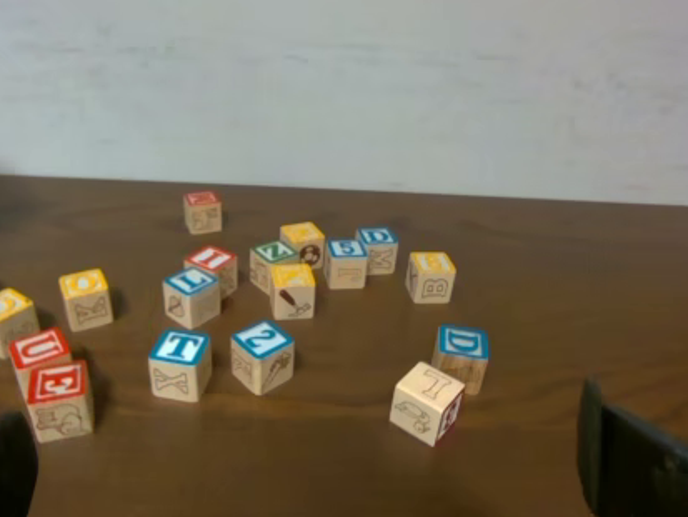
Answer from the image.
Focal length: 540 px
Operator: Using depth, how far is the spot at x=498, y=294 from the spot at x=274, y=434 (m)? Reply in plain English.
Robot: It's about 0.241 meters.
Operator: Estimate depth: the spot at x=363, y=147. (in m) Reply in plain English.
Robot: Its depth is about 0.609 meters.
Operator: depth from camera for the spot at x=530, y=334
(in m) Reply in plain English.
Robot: Approximately 0.420 meters.
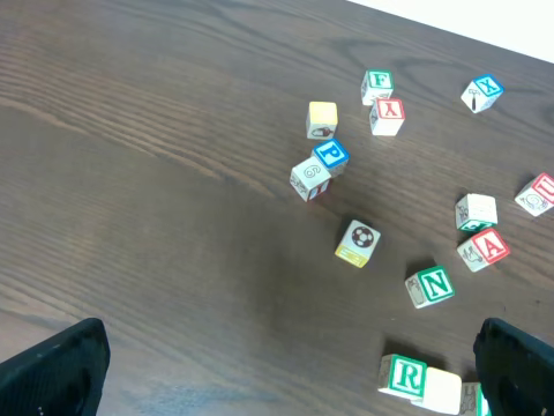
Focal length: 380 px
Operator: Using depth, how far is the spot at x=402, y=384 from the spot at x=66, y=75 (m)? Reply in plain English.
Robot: It's about 0.493 meters.
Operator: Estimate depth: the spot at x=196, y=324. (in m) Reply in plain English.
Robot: Its depth is about 0.341 meters.
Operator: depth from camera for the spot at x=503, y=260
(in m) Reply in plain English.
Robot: Approximately 0.385 meters.
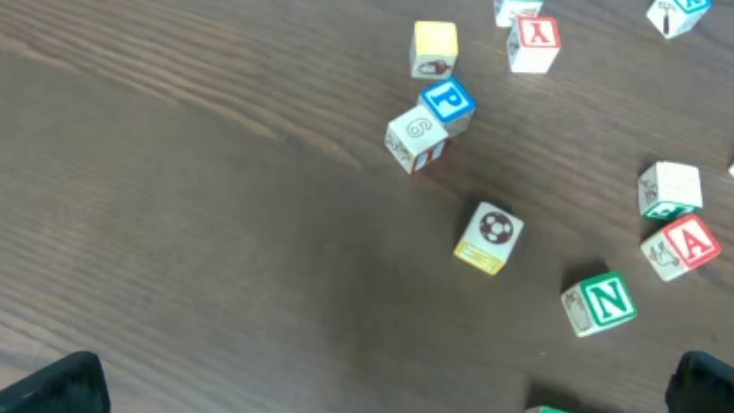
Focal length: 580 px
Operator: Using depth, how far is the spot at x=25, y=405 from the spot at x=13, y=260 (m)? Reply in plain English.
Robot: It's about 0.331 meters.
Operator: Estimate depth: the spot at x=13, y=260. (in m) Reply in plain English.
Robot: Its depth is about 0.361 meters.
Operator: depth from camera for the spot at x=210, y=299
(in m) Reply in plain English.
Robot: Approximately 0.358 meters.
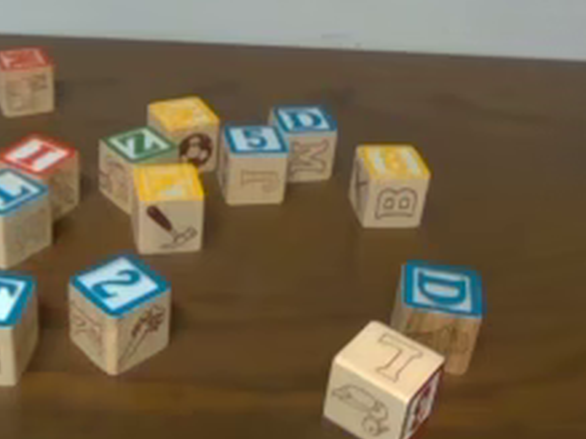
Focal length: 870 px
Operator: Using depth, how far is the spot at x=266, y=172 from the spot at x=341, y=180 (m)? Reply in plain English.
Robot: It's about 0.055 meters.
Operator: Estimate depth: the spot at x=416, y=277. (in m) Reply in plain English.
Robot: Its depth is about 0.365 meters.
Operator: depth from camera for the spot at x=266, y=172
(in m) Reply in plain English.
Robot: Approximately 0.442 meters.
